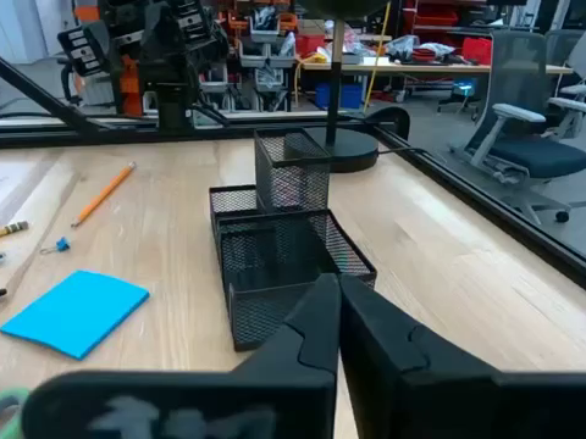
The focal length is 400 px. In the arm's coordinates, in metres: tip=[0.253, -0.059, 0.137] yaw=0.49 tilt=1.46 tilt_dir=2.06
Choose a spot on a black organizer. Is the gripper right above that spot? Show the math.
Black organizer: at (283, 242)
Spot straight below the gripper: below the image
Error right in the image ≈ -0.020 m
Error up in the image ≈ 0.227 m
Image right, in the arm's axes = (cos(yaw), sin(yaw)) = (cos(0.49), sin(0.49)) = (0.882, 0.471)
Image up, in the arm's axes = (-sin(yaw), cos(yaw)) = (-0.471, 0.882)
Move = error right * image right + error up * image up = -0.020 * (0.882, 0.471) + 0.227 * (-0.471, 0.882) = (-0.125, 0.191) m
New position = tip + move = (0.253, -0.059) + (-0.125, 0.191) = (0.128, 0.132) m
Length of the move = sqrt((-0.125)^2 + 0.191^2) = 0.228 m
Lined up (within 0.02 m)? 0.228 >= 0.02, so no
